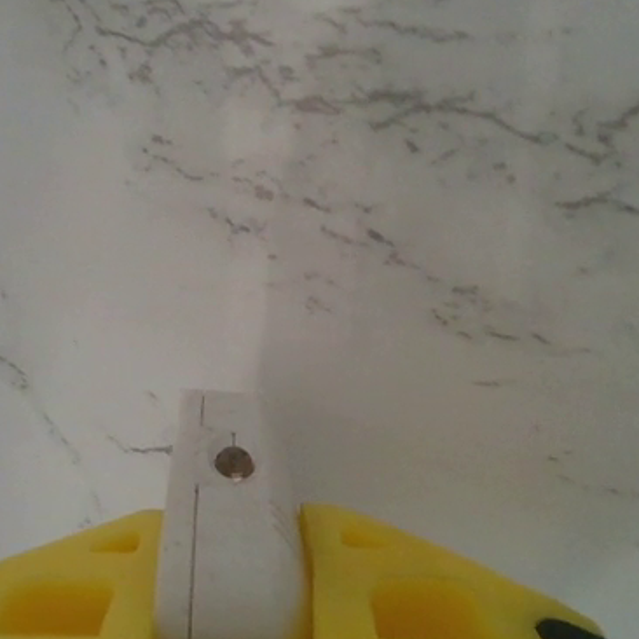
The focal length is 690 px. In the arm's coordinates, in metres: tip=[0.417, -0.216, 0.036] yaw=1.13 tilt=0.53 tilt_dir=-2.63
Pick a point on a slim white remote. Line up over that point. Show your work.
Slim white remote: at (224, 439)
Spot straight below the gripper: (297, 477)
Gap right in the picture ≈ 0.000 m
Gap up in the picture ≈ 0.018 m
Picture right, in the arm's axes = (cos(yaw), sin(yaw)) = (cos(1.13), sin(1.13)) = (0.427, 0.904)
Picture up, in the arm's axes = (-sin(yaw), cos(yaw)) = (-0.904, 0.427)
Move = gap right × picture right + gap up × picture up = 0.000 × (0.427, 0.904) + 0.018 × (-0.904, 0.427) = (-0.016, 0.008) m
Target = tip + move = (0.417, -0.216) + (-0.016, 0.008) = (0.401, -0.208) m
Distance to move = √((-0.016)² + 0.008²) = 0.018 m
Lined up to begin with (within 0.02 m)? 0.018 < 0.02, so yes
